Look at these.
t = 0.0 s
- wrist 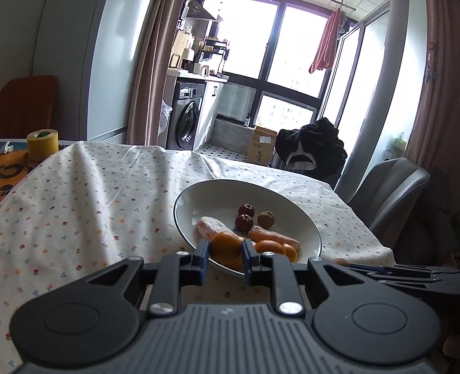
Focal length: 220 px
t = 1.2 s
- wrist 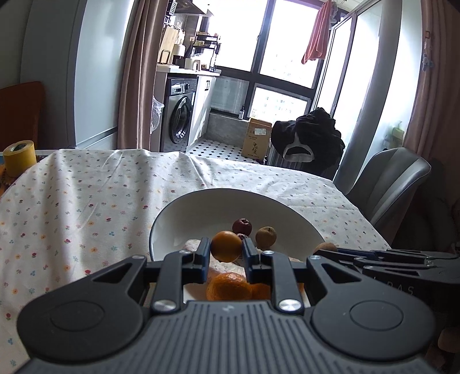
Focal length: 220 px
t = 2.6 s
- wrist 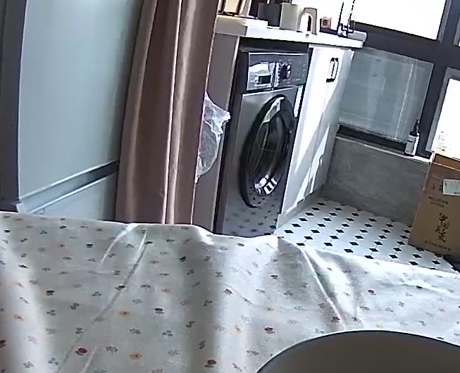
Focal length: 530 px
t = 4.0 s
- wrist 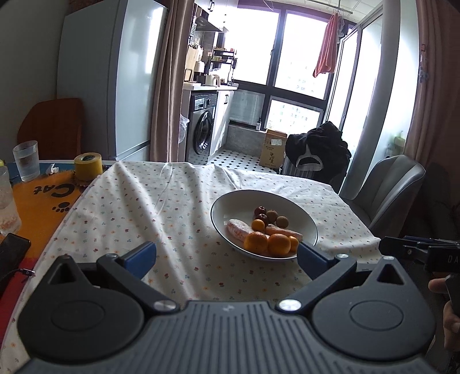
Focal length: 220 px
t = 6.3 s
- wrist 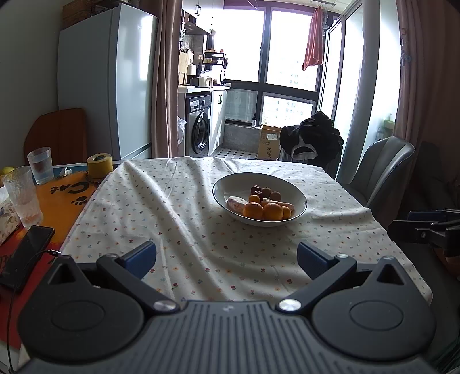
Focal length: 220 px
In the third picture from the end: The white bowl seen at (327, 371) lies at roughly 11 inches from the camera.
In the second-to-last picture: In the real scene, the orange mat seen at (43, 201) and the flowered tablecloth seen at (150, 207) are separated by 11 inches, point to point.
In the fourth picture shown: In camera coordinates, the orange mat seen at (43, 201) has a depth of 14 inches.
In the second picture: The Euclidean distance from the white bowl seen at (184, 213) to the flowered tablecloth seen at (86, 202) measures 6 inches.
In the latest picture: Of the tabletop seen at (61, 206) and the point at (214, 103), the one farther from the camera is the point at (214, 103).
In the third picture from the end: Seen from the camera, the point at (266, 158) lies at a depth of 77 inches.
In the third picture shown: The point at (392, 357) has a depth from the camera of 12 inches.
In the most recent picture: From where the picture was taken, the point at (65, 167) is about 21 inches away.
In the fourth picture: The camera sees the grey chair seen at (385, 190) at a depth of 40 inches.
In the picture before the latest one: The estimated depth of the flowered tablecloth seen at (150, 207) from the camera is 16 inches.
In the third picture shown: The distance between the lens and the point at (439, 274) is 19 inches.
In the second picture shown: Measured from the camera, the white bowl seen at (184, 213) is 10 inches away.
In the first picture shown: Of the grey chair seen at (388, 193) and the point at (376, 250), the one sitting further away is the grey chair seen at (388, 193).
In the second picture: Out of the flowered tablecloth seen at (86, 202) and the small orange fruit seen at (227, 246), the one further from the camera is the flowered tablecloth.
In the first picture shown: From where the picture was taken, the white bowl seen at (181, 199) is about 12 inches away.
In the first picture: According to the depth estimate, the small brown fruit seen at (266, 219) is 13 inches from the camera.
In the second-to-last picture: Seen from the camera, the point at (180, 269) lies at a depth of 12 inches.
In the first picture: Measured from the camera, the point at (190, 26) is 87 inches away.
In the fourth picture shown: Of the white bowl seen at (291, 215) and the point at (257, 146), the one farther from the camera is the point at (257, 146).
